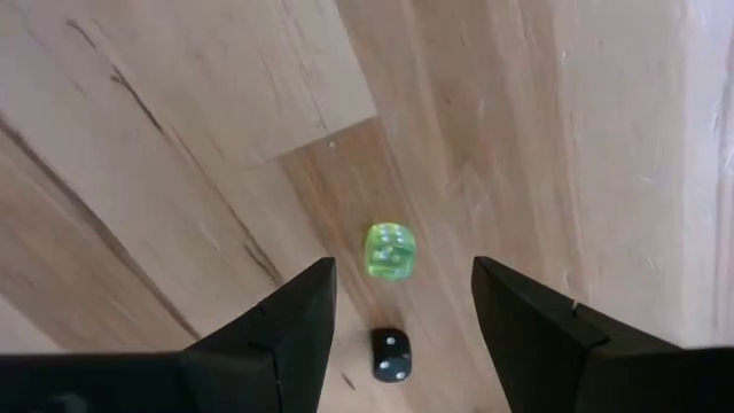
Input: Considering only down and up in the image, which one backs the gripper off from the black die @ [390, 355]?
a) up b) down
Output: a
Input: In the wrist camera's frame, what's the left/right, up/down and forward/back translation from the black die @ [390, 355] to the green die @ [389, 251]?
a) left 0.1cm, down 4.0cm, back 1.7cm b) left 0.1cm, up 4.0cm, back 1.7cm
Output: b
